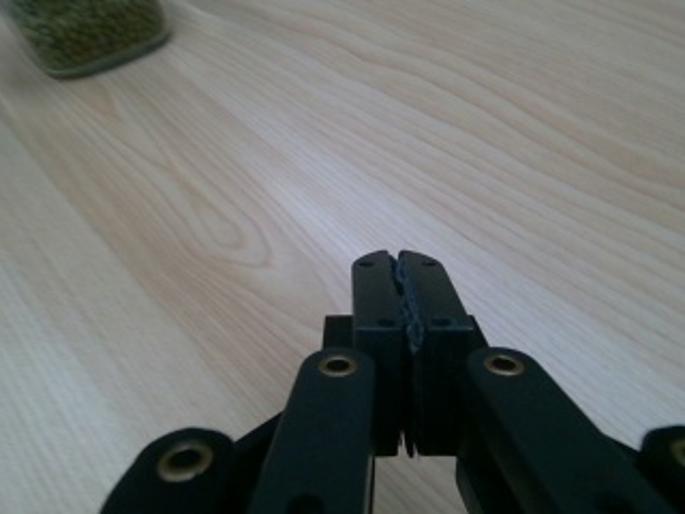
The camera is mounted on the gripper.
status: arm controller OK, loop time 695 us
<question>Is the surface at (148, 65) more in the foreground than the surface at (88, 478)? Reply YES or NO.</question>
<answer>NO</answer>
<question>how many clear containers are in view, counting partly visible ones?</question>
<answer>just one</answer>
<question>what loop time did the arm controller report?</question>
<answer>695 us</answer>
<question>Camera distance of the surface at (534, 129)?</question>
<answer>7.9 inches</answer>
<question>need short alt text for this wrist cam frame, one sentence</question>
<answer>A closed robot gripper over a light wood-grain surface, with part of a clear container of small green items in the top left corner.</answer>
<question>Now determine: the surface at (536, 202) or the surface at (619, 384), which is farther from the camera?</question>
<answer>the surface at (536, 202)</answer>
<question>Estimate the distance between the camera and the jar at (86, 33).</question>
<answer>8.9 inches</answer>
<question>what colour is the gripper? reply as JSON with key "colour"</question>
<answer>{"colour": "black"}</answer>
